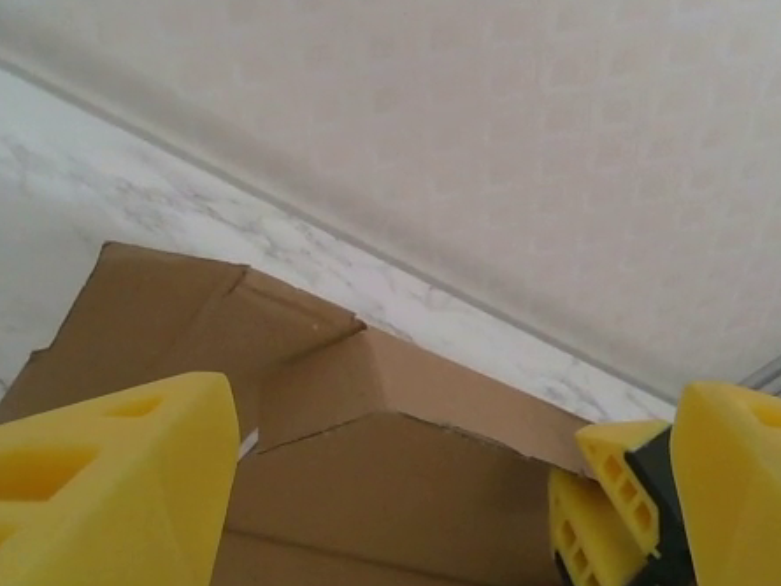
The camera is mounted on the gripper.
[request] Is the marble in the direction the gripper goes when it moves right in the camera image?
Options: no | yes
[reply] no
[request] If a hook dragged the marble horizontally until it lined up with the picture's centre, would it move left or right?
Options: left | right
[reply] right
